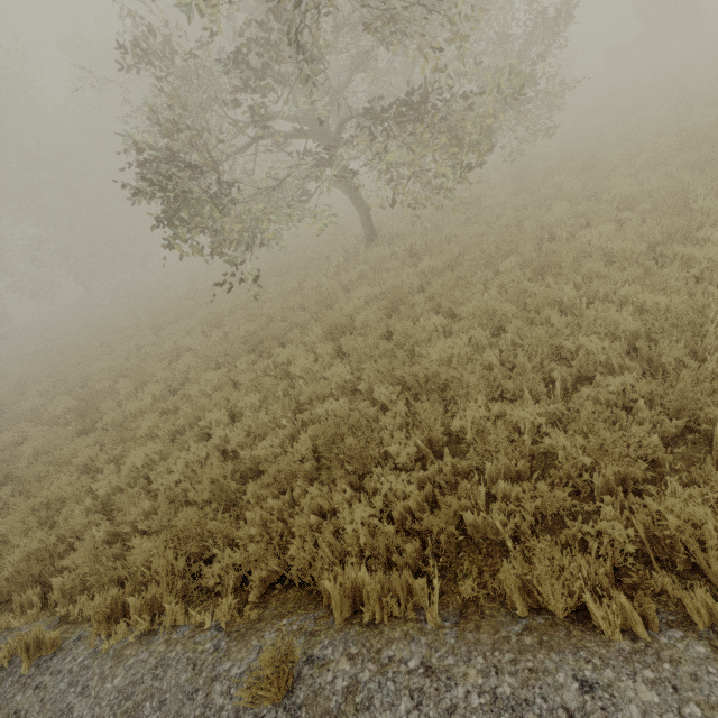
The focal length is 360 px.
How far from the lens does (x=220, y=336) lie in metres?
11.1

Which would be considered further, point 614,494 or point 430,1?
point 430,1

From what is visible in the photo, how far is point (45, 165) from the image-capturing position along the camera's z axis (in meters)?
28.3

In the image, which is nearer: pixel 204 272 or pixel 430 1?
pixel 430 1

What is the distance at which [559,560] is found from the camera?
297 cm

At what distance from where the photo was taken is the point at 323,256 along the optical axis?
520 inches

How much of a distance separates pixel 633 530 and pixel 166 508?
5.43 m

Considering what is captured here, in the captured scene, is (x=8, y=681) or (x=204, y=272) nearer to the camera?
(x=8, y=681)

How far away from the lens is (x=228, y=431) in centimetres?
646

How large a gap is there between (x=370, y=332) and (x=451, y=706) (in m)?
5.97

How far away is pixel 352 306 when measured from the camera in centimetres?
858

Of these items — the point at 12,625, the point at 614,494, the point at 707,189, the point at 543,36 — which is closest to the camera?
the point at 614,494

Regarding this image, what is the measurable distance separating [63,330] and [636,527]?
1179 inches

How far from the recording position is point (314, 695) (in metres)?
2.71

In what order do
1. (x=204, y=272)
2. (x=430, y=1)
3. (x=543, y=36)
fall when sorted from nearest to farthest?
(x=430, y=1)
(x=543, y=36)
(x=204, y=272)

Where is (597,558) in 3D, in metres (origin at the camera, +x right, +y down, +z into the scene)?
(2.05, 1.71, 3.09)

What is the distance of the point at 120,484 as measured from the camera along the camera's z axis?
255 inches

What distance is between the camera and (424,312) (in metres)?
7.69
